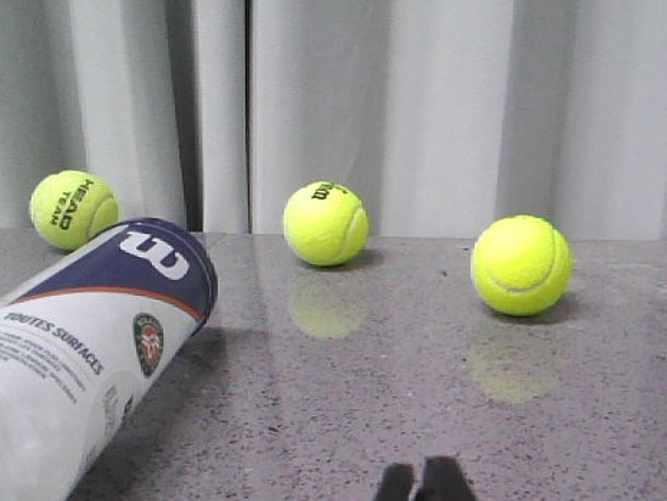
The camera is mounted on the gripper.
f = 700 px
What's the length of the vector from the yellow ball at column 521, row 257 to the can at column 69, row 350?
About 10.5 in apart.
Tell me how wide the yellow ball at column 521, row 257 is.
2.5 in wide.
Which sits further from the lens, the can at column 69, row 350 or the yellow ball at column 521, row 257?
The yellow ball, it's more distant.
